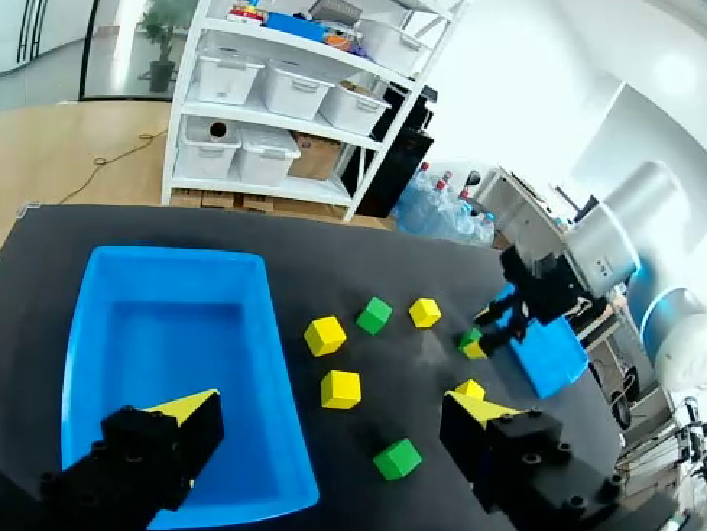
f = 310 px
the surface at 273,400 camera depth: 21.7 cm
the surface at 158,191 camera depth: 134.0 cm
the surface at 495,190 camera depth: 302.5 cm
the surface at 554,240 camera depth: 252.4 cm
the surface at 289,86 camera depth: 118.3 cm
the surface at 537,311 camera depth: 33.7 cm
